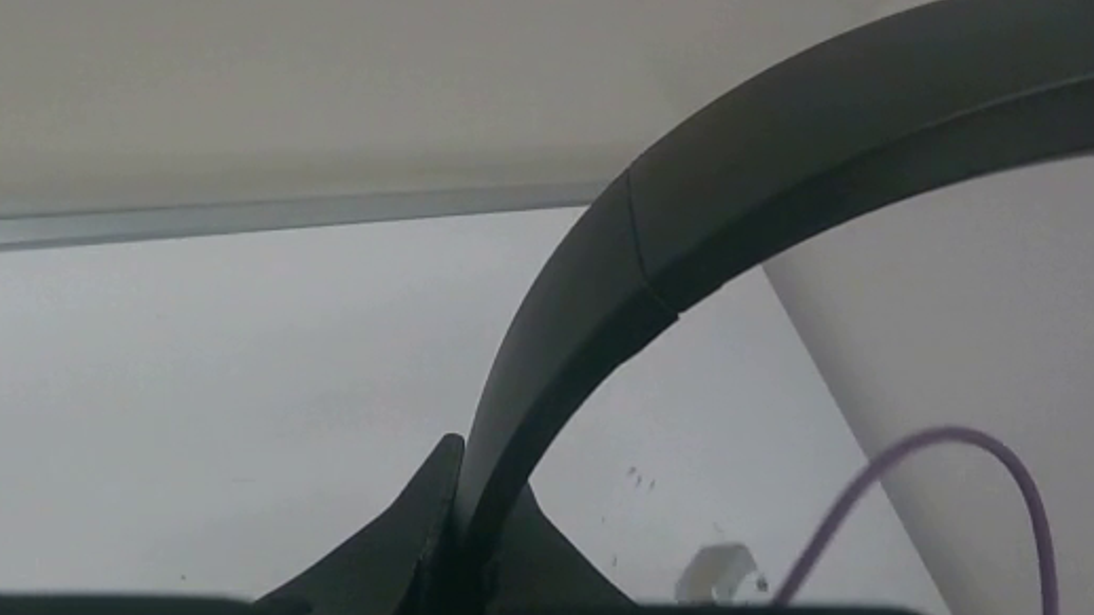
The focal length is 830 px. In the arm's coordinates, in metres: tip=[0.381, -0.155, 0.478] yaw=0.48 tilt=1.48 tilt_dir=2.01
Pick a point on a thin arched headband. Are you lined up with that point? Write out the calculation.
Thin arched headband: at (721, 199)
Spot straight below the gripper: (475, 447)
Error right in the image ≈ -0.008 m (as if seen from straight overhead; perspective puts the point's pixel right of the landing spot)
Error up in the image ≈ -0.016 m (as if seen from straight overhead; perspective puts the point's pixel above the landing spot)
Image right, in the arm's axes = (cos(yaw), sin(yaw)) = (cos(0.48), sin(0.48)) = (0.887, 0.462)
Image up, in the arm's axes = (-sin(yaw), cos(yaw)) = (-0.462, 0.887)
Move = error right * image right + error up * image up = -0.008 * (0.887, 0.462) + (-0.016) * (-0.462, 0.887) = (0.000, -0.018) m
Goal = tip + move = (0.381, -0.155) + (0.000, -0.018) = (0.381, -0.173) m
Length of the move = sqrt(0.000^2 + (-0.018)^2) = 0.018 m
Lined up (within 0.02 m)? 0.018 < 0.02, so yes
